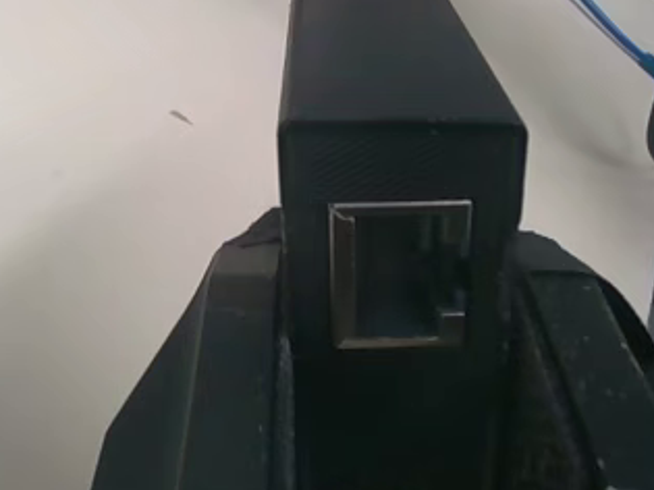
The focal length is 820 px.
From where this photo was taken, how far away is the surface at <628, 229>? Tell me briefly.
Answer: The surface at <628, 229> lies at roughly 34.4 centimetres from the camera.
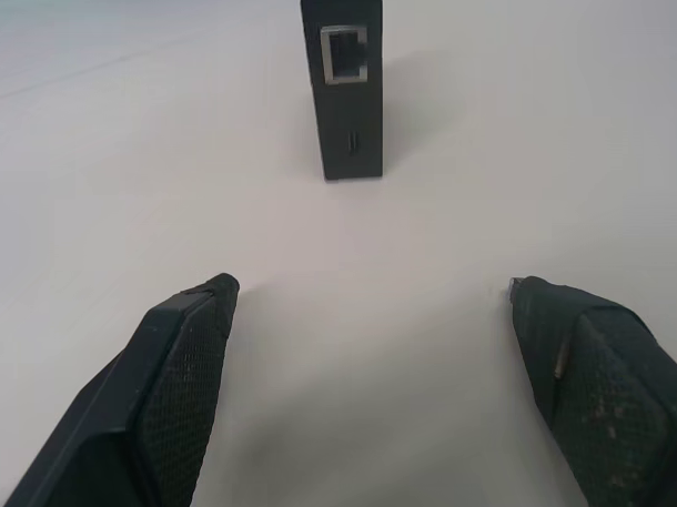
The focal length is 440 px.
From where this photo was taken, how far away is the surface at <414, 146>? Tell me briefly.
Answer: The surface at <414, 146> lies at roughly 15.0 centimetres from the camera.
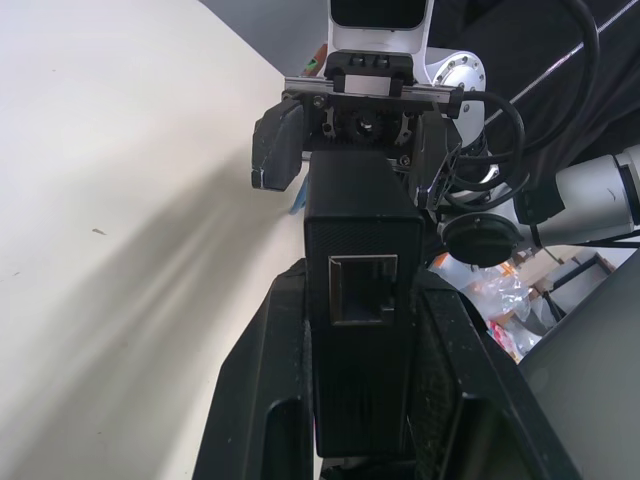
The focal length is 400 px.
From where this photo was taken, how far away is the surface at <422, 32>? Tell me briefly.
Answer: The surface at <422, 32> lies at roughly 17.6 centimetres from the camera.
